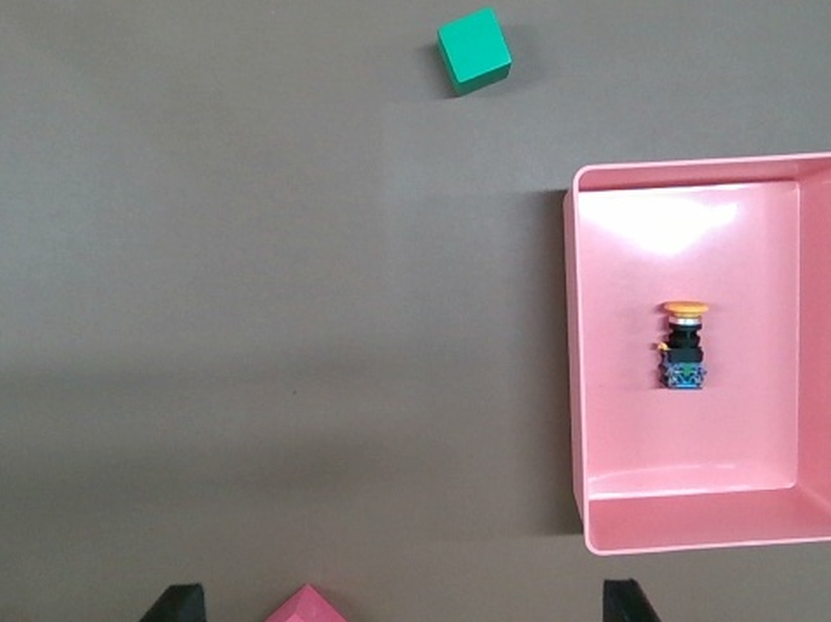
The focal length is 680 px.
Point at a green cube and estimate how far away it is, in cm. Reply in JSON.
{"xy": [471, 42], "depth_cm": 56.2}
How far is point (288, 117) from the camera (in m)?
0.61
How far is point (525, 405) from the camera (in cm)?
65.0
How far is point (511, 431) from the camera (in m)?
0.65
